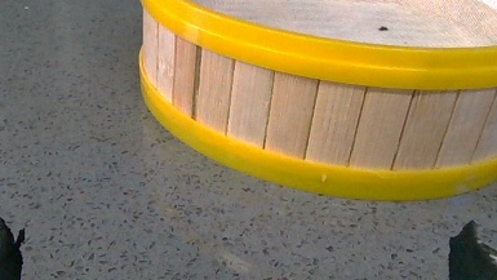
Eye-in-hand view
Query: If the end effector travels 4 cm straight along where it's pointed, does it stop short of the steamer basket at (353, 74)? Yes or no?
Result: yes
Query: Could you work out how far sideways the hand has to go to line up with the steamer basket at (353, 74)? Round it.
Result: 2 in right
